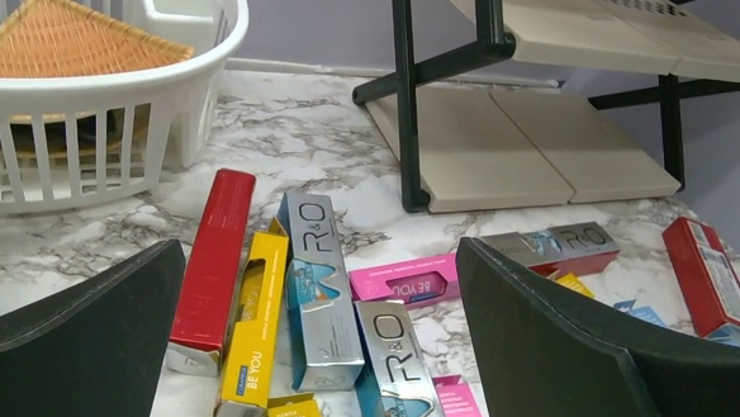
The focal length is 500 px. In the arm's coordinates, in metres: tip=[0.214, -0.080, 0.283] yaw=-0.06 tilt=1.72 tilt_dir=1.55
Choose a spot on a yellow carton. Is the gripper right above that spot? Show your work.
Yellow carton: pixel (251, 347)
Spot straight below the gripper: below the picture
Error right in the picture ~ 0.001 m
Error up in the picture ~ 0.101 m
Picture right, in the arm's axes = (cos(yaw), sin(yaw)) = (cos(-0.06), sin(-0.06)) = (0.998, -0.060)
Picture up, in the arm's axes = (-sin(yaw), cos(yaw)) = (0.060, 0.998)
Move = error right * picture right + error up * picture up = 0.001 * (0.998, -0.060) + 0.101 * (0.060, 0.998) = (0.007, 0.101) m
Target = tip + move = (0.214, -0.080) + (0.007, 0.101) = (0.221, 0.021) m
Length of the move = sqrt(0.007**2 + 0.101**2) = 0.101 m
Lined up (within 0.02 m)? 0.101 >= 0.02, so no
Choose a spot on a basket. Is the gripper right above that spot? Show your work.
Basket: pixel (51, 142)
Spot straight below the gripper: below the picture
Error right in the picture ~ -0.187 m
Error up in the picture ~ 0.224 m
Picture right, in the arm's axes = (cos(yaw), sin(yaw)) = (cos(-0.06), sin(-0.06)) = (0.998, -0.060)
Picture up, in the arm's axes = (-sin(yaw), cos(yaw)) = (0.060, 0.998)
Move = error right * picture right + error up * picture up = -0.187 * (0.998, -0.060) + 0.224 * (0.060, 0.998) = (-0.173, 0.235) m
Target = tip + move = (0.214, -0.080) + (-0.173, 0.235) = (0.041, 0.155) m
Length of the move = sqrt((-0.173)**2 + 0.235**2) = 0.292 m
Lined up (within 0.02 m)? 0.292 >= 0.02, so no
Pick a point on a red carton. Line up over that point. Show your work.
Red carton: pixel (212, 271)
Spot straight below the gripper: below the picture
Error right in the picture ~ -0.040 m
Error up in the picture ~ 0.156 m
Picture right, in the arm's axes = (cos(yaw), sin(yaw)) = (cos(-0.06), sin(-0.06)) = (0.998, -0.060)
Picture up, in the arm's axes = (-sin(yaw), cos(yaw)) = (0.060, 0.998)
Move = error right * picture right + error up * picture up = -0.040 * (0.998, -0.060) + 0.156 * (0.060, 0.998) = (-0.031, 0.158) m
Target = tip + move = (0.214, -0.080) + (-0.031, 0.158) = (0.183, 0.078) m
Length of the move = sqrt((-0.031)**2 + 0.158**2) = 0.161 m
Lined up to begin with (within 0.02 m)? 0.161 >= 0.02, so no
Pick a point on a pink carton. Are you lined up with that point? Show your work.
Pink carton: pixel (423, 282)
Spot straight below the gripper: below the picture
Error right in the picture ~ 0.156 m
Error up in the picture ~ 0.201 m
Picture right, in the arm's axes = (cos(yaw), sin(yaw)) = (cos(-0.06), sin(-0.06)) = (0.998, -0.060)
Picture up, in the arm's axes = (-sin(yaw), cos(yaw)) = (0.060, 0.998)
Move = error right * picture right + error up * picture up = 0.156 * (0.998, -0.060) + 0.201 * (0.060, 0.998) = (0.168, 0.191) m
Target = tip + move = (0.214, -0.080) + (0.168, 0.191) = (0.382, 0.111) m
Length of the move = sqrt(0.168**2 + 0.191**2) = 0.254 m
Lined up (within 0.02 m)? 0.254 >= 0.02, so no
